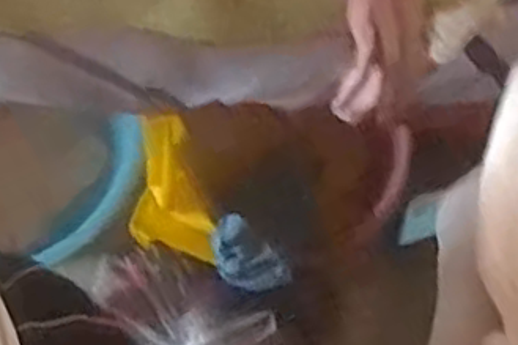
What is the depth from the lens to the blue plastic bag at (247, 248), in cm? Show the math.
Edge pixels: (218, 221), (289, 284)
Physical span across the line of sight: about 9.2 cm
Span in pixels = sqrt((289 - 218)^2 + (284 - 221)^2) = 95 px
Focal length: about 890 px
Depth = focal length * physical span / span in pixels = 890 * 9.2 / 95 = 86.2 cm
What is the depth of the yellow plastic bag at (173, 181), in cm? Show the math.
Edge pixels: (180, 115), (161, 247)
Physical span across the line of sight: about 13.1 cm
Span in pixels = sqrt((180 - 161)^2 + (247 - 115)^2) = 133 px
Depth = focal length * physical span / span in pixels = 890 * 13.1 / 133 = 87.7 cm
